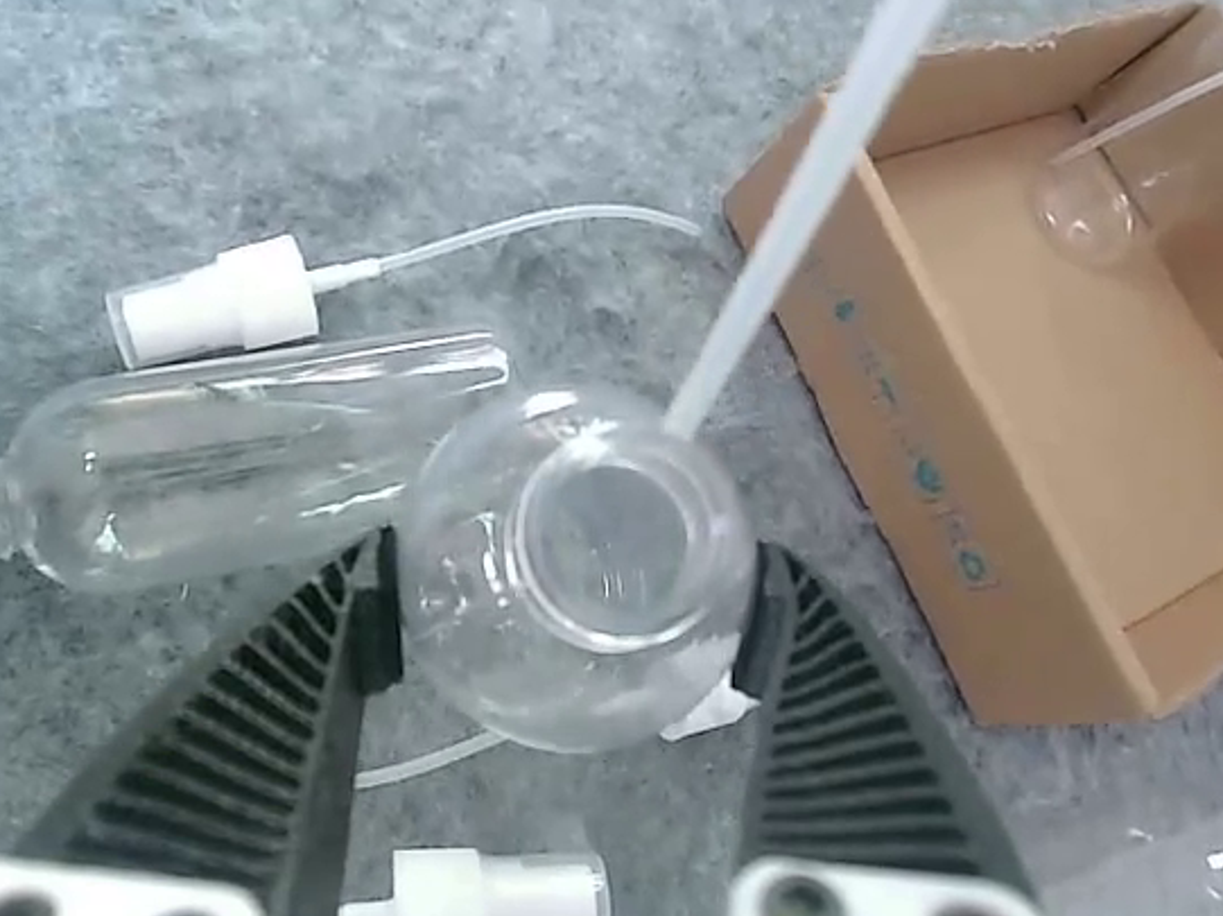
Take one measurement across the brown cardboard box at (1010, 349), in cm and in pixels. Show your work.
True span ≈ 18.1 cm
Opposite edges: (1010, 46), (1010, 722)
Span in the image = 722 - 46 = 676 px
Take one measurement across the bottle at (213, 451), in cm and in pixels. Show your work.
True span ≈ 4.4 cm
Opposite edges: (201, 364), (231, 570)
Span in the image = √((231 - 201)² + (570 - 364)²) = 208 px
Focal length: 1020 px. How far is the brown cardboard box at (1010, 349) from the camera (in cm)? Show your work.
Depth = focal length · true span / span in the image = 1020 · 18.1 / 676 = 27.3 cm
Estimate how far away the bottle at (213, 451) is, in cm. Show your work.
Depth = focal length · true span / span in the image = 1020 · 4.4 / 208 = 21.6 cm
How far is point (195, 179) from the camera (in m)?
0.25
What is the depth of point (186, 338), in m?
0.23
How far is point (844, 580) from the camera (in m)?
0.26
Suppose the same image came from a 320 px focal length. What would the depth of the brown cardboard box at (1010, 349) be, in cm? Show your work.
Depth = focal length · true span / span in the image = 320 · 18.1 / 676 = 8.6 cm
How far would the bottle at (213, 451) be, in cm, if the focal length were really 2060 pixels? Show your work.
Depth = focal length · true span / span in the image = 2060 · 4.4 / 208 = 43.6 cm
